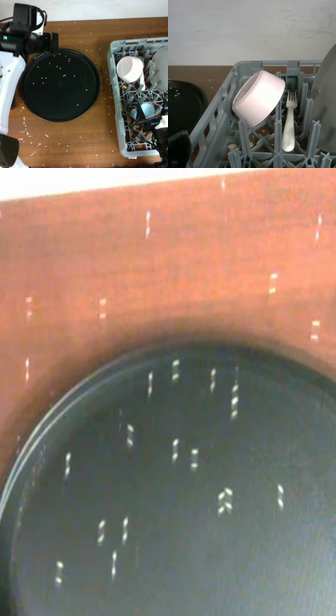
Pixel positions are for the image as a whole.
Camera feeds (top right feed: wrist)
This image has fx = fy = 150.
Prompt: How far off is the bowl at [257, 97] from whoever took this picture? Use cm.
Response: roughly 25.3 cm

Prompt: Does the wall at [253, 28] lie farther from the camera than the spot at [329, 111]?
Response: yes

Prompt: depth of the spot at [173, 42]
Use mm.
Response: roughly 660 mm

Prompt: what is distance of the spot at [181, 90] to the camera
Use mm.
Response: roughly 495 mm

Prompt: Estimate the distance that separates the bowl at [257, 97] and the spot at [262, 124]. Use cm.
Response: roughly 9.3 cm

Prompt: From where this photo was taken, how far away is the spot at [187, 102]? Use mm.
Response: roughly 437 mm

